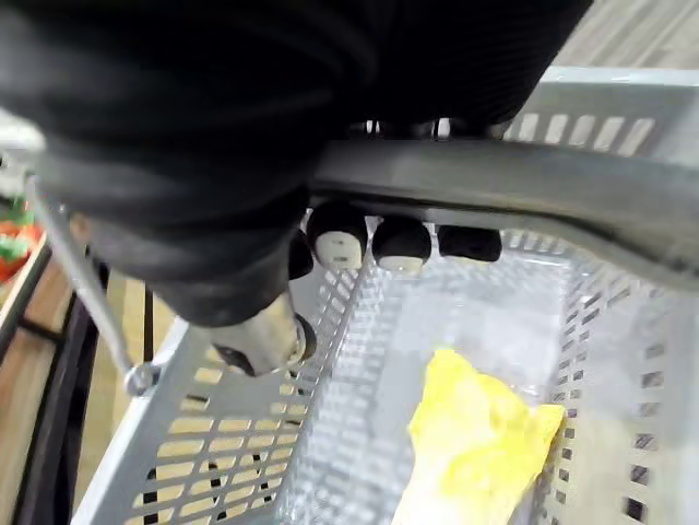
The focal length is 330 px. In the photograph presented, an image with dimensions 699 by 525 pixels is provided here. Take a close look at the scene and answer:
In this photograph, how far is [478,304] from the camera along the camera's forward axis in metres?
0.309

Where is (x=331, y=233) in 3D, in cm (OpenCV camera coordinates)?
(-0.3, -1.2, 9.5)

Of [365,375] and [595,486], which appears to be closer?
[595,486]

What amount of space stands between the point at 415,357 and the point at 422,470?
0.096 meters

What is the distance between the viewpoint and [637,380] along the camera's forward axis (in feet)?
0.481

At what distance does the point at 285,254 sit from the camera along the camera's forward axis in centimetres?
7.1

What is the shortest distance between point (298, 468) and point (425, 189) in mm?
309

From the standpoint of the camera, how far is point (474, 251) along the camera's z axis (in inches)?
3.81

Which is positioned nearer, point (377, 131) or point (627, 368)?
point (377, 131)

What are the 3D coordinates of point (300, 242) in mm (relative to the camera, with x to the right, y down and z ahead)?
(-13, -11, 108)

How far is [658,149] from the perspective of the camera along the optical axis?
0.178 m

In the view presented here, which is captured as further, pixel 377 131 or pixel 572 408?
pixel 572 408

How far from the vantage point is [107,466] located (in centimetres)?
16.2

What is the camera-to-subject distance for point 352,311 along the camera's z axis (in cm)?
34.5

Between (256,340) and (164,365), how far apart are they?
122 millimetres

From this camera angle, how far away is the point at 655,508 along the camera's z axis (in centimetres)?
11.7

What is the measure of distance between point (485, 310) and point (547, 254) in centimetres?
7.5

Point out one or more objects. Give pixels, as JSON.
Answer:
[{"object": "cabbage", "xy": [481, 448]}]
